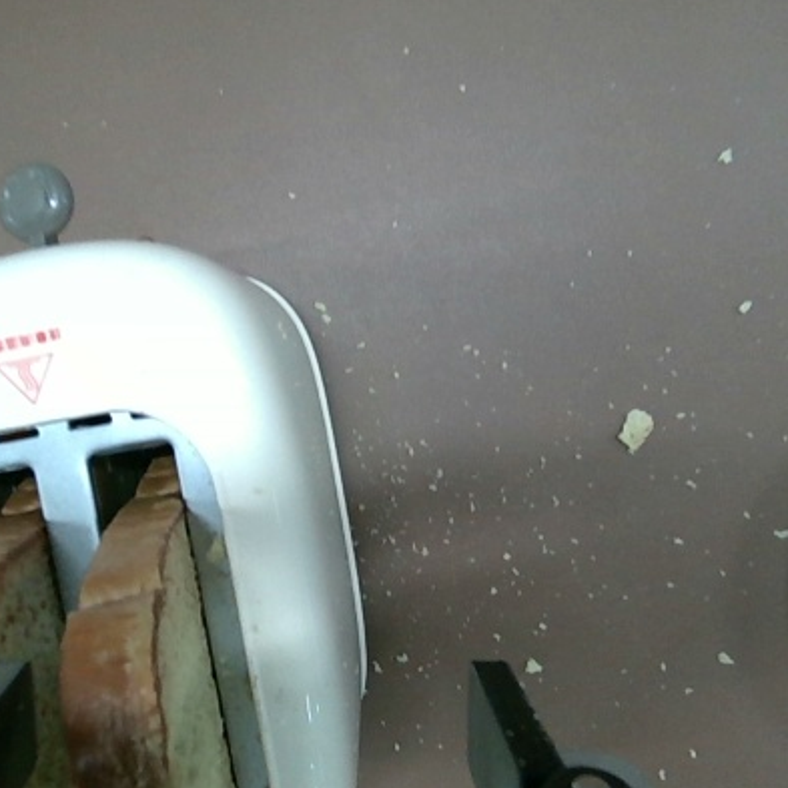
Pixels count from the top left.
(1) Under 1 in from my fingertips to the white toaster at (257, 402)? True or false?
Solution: False.
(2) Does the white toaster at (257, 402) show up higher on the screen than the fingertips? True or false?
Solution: True.
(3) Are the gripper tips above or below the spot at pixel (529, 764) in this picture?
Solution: Above.
